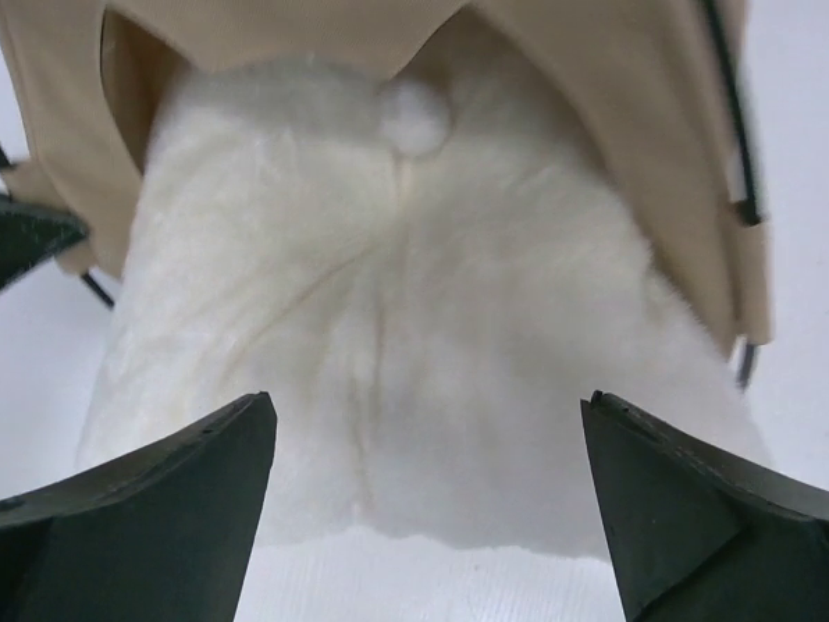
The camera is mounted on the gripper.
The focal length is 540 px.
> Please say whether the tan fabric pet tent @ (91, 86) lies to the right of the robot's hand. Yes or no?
No.
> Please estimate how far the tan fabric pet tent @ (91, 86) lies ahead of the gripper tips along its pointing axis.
14.3 cm.
